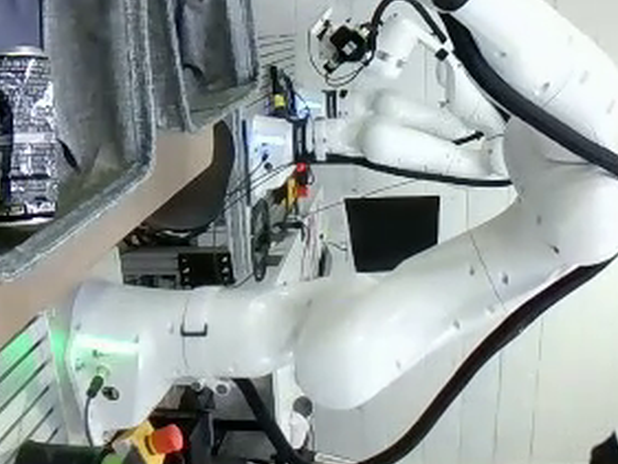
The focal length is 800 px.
By how much does the camera's distance to the spot at (309, 115) exceed its distance to the spot at (335, 326) (centimetres)?
122.2 centimetres
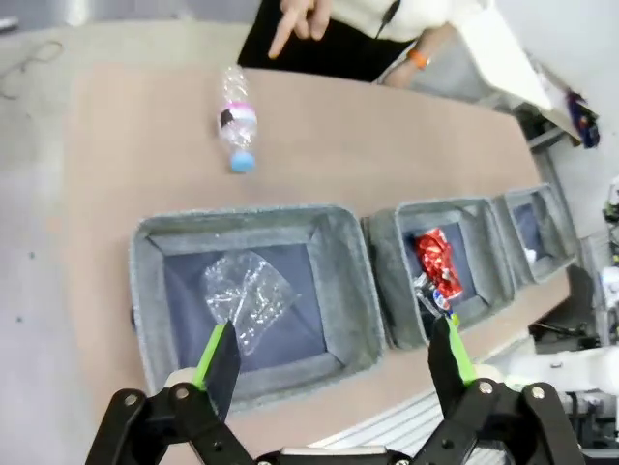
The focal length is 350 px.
By how much does the camera's distance to the spot at (360, 96) exceed its distance to the spot at (442, 365) (centimetres)?
53.5 centimetres
